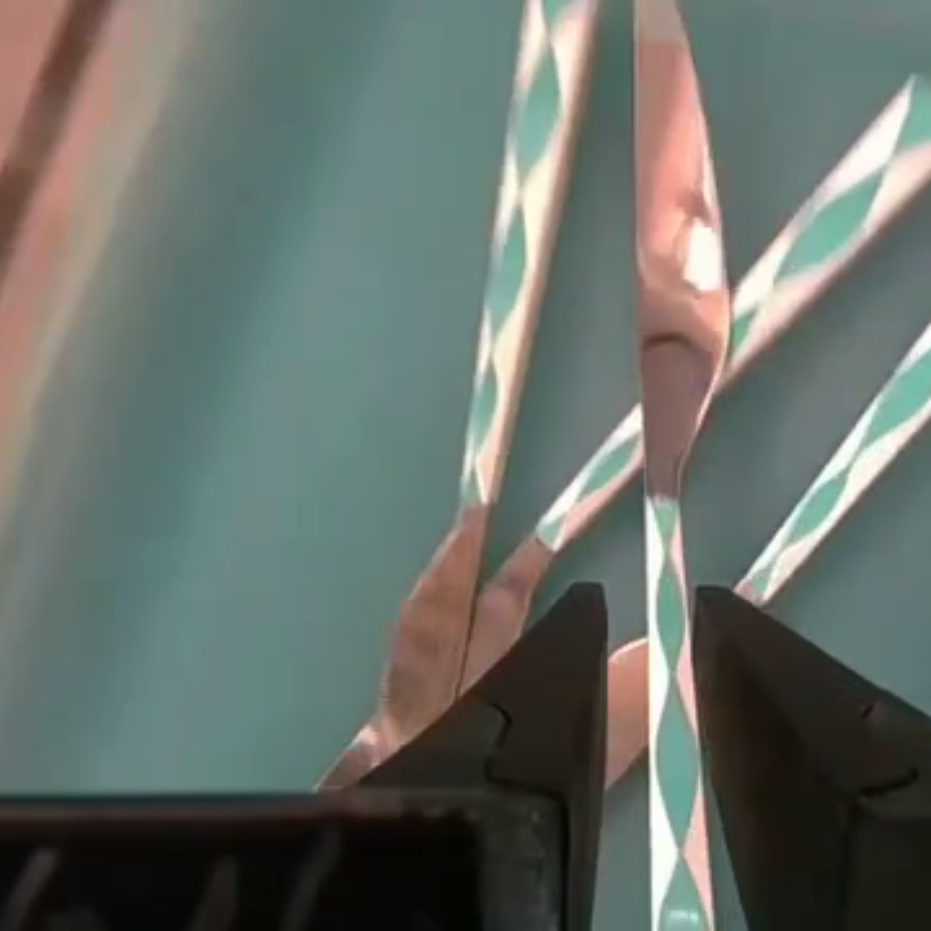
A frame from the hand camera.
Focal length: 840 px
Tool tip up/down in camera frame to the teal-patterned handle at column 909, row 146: Up.
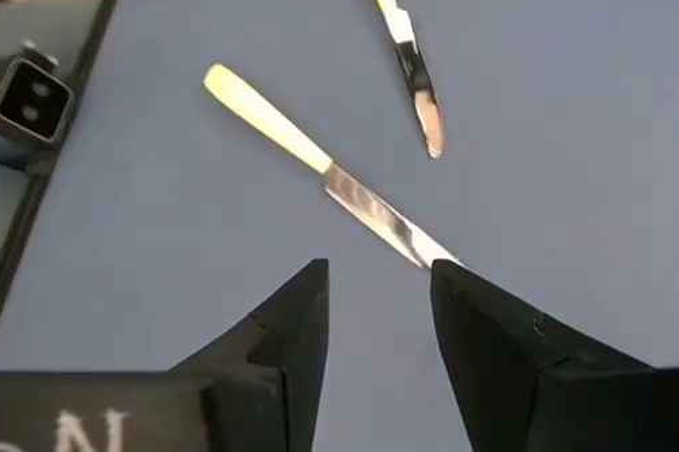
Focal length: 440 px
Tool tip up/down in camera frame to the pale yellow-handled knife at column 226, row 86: Up.
